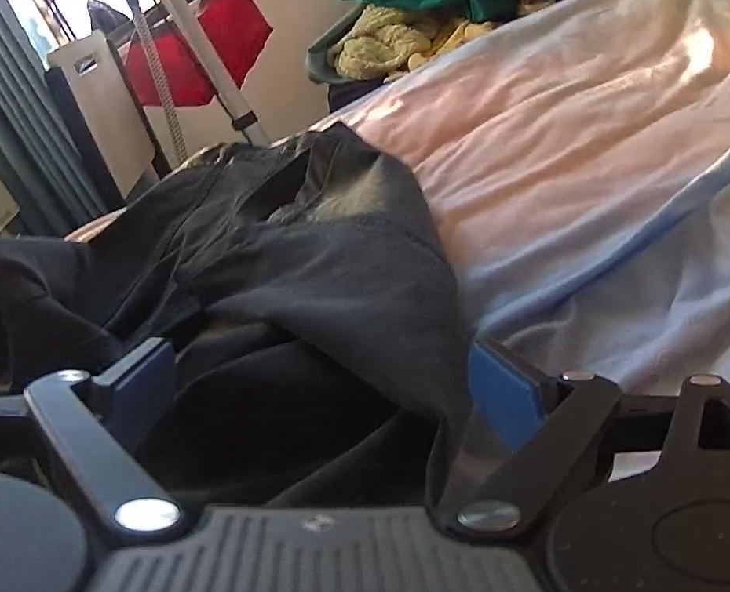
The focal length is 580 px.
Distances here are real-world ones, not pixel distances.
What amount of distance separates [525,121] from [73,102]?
35.67 inches

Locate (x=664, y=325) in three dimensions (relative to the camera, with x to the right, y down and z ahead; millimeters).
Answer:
(145, 19, 257)

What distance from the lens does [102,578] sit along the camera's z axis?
4.8 cm

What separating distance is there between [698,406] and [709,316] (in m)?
0.189

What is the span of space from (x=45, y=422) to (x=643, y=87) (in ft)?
1.639

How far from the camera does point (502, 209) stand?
15.78 inches

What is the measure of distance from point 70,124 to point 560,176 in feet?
3.197

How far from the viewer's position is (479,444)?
0.260 meters

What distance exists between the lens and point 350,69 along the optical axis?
1.408 m

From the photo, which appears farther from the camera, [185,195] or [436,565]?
[185,195]

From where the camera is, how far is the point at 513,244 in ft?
1.207

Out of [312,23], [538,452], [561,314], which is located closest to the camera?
[538,452]

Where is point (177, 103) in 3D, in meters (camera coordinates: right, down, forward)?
(-0.476, -0.481, 1.369)

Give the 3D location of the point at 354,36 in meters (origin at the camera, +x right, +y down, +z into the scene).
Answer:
(-0.022, -0.675, 1.422)

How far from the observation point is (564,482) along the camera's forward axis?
0.069 m

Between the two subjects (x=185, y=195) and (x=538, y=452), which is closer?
(x=538, y=452)

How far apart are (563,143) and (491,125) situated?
0.276ft

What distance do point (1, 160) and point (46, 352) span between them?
1.809 metres

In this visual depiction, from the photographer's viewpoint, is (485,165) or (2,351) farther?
(485,165)

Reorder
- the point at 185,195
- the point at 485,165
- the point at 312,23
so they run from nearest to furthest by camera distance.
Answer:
the point at 485,165 → the point at 185,195 → the point at 312,23

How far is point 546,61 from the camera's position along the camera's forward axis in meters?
0.531

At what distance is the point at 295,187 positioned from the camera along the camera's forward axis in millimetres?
560

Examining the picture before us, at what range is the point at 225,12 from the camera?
1284mm
